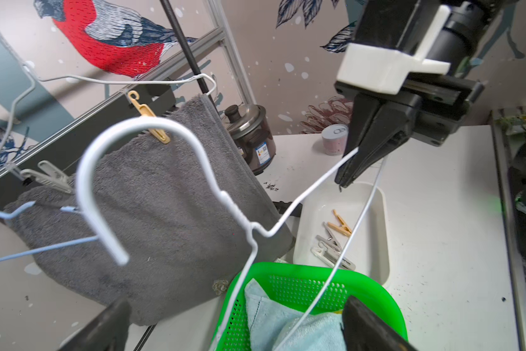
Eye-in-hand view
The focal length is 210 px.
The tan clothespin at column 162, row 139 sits 0.271 meters from the gripper's fingertips.
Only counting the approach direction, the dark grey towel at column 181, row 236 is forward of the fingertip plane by 0.261 meters.
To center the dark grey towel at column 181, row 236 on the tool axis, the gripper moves 0.105 meters left and 0.181 meters down.
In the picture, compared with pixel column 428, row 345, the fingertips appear higher.
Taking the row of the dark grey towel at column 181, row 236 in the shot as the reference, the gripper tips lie below it.
